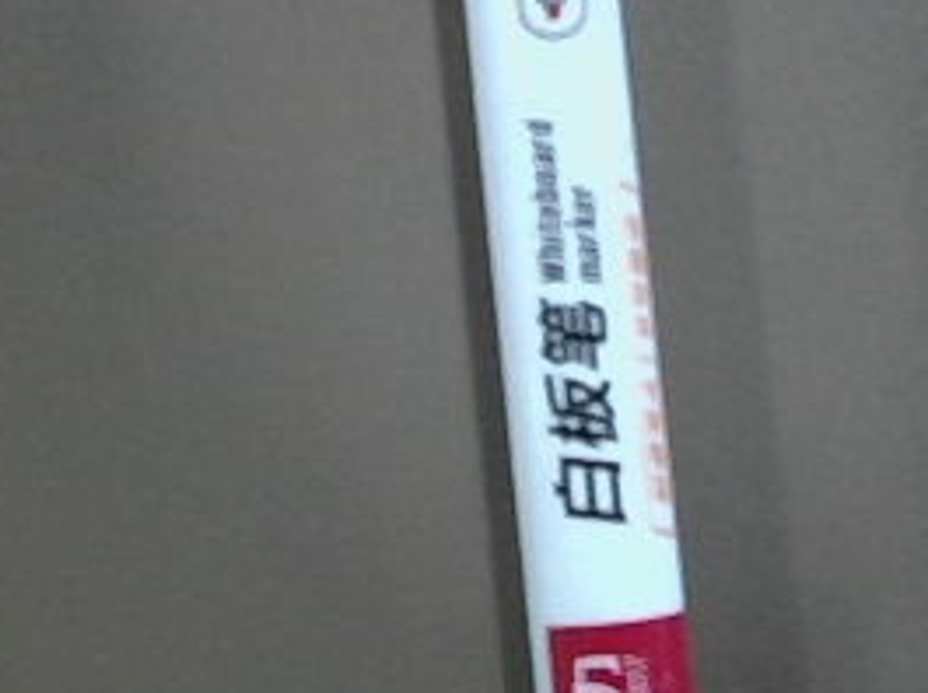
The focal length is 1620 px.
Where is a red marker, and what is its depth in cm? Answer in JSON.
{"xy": [597, 526], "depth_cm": 15.1}
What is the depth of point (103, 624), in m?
0.167
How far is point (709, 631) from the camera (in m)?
0.164
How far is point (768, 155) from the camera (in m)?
0.169
